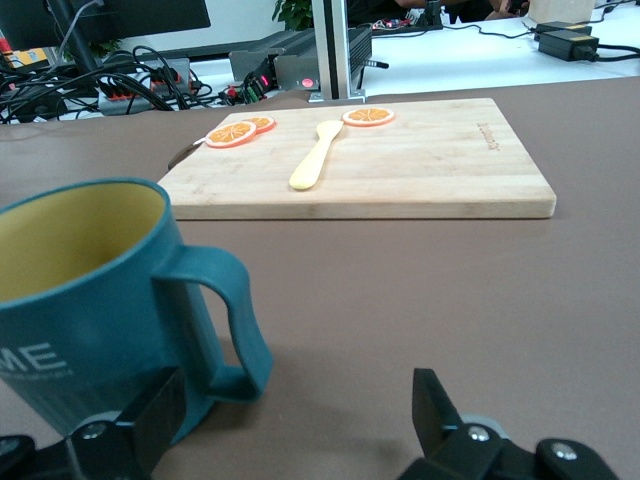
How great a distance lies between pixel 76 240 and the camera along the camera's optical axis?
0.563 feet

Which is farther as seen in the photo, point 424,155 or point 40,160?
point 40,160

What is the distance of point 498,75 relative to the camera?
61.6cm

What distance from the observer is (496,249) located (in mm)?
253

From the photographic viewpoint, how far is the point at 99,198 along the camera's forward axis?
0.166 m

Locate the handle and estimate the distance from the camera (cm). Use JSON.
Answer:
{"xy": [244, 322], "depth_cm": 13.8}

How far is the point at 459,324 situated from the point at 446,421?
0.099 m

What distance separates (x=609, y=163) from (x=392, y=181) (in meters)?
0.193

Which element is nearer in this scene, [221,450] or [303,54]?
[221,450]

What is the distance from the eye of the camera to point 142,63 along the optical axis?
0.696 meters

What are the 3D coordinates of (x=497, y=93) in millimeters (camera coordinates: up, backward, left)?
(202, -515, -233)

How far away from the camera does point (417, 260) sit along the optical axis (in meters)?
0.253

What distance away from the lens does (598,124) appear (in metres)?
0.400

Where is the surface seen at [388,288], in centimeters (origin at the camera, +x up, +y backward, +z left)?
(-2.7, -23.5, -3.9)

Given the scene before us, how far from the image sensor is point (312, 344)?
20.5 cm

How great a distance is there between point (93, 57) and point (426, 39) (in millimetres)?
765

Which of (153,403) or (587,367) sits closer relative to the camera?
(153,403)

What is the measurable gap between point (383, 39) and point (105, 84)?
69.5cm
